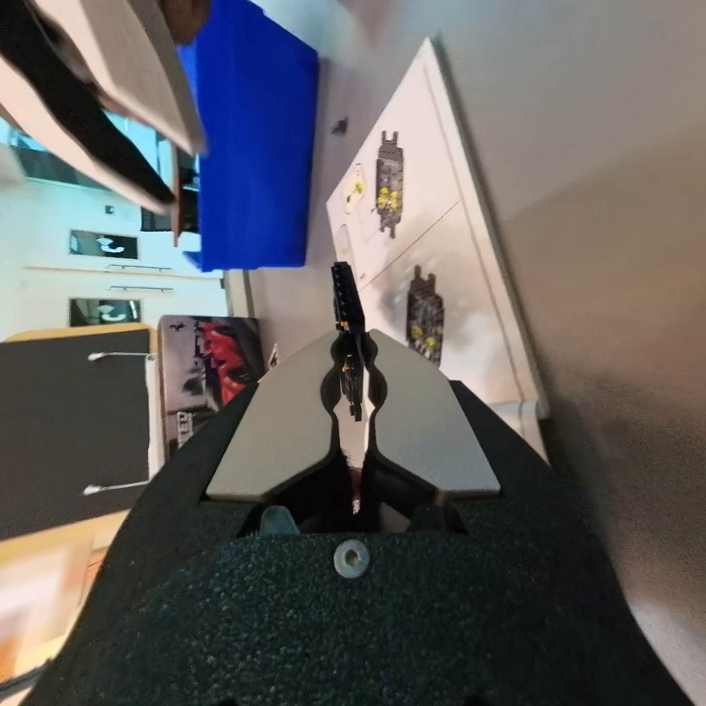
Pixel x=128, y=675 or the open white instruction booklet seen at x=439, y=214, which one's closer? pixel x=128, y=675
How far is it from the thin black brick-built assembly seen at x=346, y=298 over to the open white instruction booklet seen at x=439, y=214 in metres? 0.072
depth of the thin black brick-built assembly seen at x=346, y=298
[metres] 0.142
